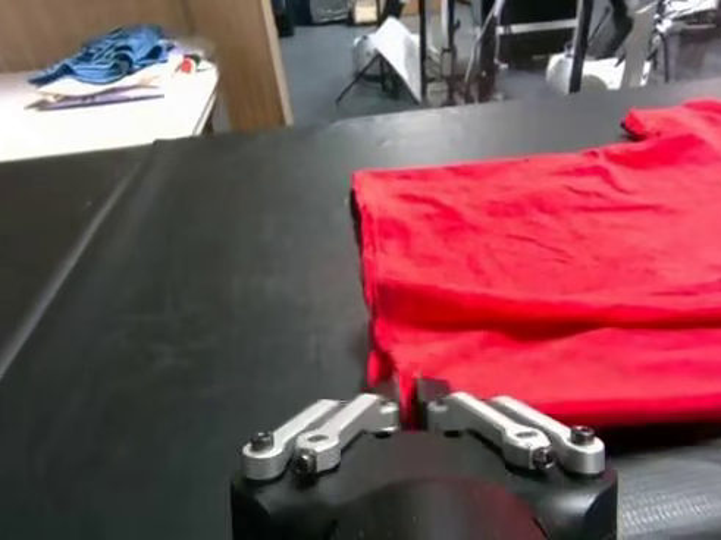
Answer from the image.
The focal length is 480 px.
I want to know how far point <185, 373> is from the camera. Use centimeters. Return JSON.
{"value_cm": 31}
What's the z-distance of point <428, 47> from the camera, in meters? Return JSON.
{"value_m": 3.27}
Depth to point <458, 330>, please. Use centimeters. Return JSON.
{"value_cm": 29}
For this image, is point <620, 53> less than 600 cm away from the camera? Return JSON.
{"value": true}
